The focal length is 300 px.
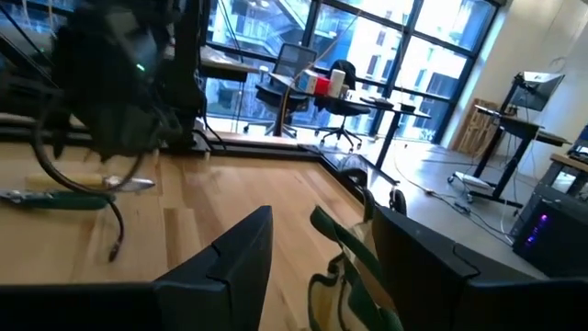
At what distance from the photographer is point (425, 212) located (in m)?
2.691

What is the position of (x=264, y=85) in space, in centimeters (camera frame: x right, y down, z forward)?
(-39.3, -87.4, 328.9)

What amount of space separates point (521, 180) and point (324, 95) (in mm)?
2653

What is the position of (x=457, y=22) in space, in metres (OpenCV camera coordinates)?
(2.250, -2.039, 4.224)

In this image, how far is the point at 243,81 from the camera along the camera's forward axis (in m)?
1.227

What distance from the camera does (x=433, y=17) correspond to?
4057 mm

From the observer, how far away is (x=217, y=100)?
3.567m

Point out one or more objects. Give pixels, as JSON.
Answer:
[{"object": "dark green strap", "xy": [357, 292]}]

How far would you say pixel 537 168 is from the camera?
11.056ft

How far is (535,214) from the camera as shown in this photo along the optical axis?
2.383m

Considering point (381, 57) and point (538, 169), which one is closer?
point (538, 169)

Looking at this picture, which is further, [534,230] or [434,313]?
[534,230]

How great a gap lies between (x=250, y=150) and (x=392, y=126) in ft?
9.103

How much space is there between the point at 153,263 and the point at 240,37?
3393mm

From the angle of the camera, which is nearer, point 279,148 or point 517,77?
point 279,148

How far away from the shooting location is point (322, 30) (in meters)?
3.613

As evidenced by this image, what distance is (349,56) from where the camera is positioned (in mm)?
3884

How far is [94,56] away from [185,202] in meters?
0.309
